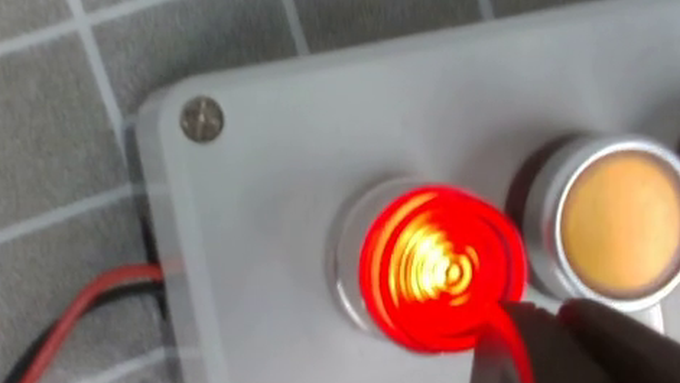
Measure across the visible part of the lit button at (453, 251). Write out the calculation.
Actual span: about 2.4 cm
Edges: (381, 328), (494, 208)
Apparent span = sqrt((494 - 381)^2 + (328 - 208)^2) = 165 px
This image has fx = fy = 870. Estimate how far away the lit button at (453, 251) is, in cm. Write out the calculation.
Depth = focal length * actual span / apparent span = 870 * 2.4 / 165 = 12.7 cm
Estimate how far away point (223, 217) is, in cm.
13.9
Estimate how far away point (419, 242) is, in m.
0.13
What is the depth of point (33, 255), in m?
0.20
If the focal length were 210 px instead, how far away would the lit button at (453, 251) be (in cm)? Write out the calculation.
Depth = focal length * actual span / apparent span = 210 * 2.4 / 165 = 3.1 cm
